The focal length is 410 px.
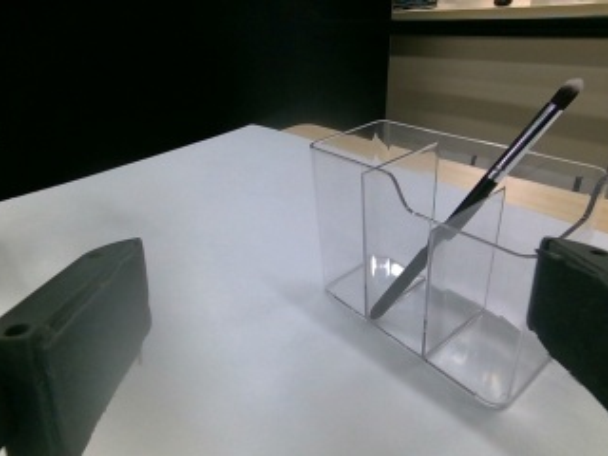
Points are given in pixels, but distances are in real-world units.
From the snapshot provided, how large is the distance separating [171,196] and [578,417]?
37.8 cm

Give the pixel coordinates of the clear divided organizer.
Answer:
(453, 276)

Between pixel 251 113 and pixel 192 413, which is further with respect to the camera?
pixel 251 113

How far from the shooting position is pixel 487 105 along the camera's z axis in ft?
4.73

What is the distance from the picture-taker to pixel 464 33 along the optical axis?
1.06 meters

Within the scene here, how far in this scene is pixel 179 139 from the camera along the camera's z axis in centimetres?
118.0

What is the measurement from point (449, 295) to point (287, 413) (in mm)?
94

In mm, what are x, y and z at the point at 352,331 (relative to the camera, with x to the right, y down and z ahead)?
(28, 60, 240)

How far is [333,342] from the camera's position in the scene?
23.3 cm

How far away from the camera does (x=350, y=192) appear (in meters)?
0.21

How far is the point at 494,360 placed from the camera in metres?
0.18

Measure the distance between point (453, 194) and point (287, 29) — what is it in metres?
1.28

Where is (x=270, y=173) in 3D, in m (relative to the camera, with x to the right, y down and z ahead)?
(-0.037, -0.060, 0.456)

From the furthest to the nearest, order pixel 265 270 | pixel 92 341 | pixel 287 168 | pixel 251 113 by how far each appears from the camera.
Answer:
pixel 251 113, pixel 287 168, pixel 265 270, pixel 92 341

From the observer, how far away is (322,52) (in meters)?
1.43

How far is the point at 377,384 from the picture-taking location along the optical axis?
206 millimetres

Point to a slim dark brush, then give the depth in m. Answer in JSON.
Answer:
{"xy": [477, 196], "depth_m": 0.197}

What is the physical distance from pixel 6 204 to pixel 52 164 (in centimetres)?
60.1

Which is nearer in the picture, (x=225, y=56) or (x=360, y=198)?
(x=360, y=198)
